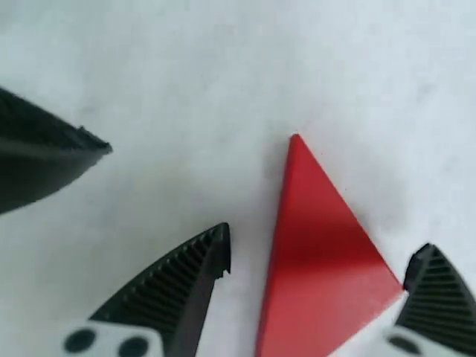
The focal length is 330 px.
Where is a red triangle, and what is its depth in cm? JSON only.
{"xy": [316, 285], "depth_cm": 14.2}
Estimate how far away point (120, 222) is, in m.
0.133
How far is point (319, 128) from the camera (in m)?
0.140
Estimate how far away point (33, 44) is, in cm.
12.1
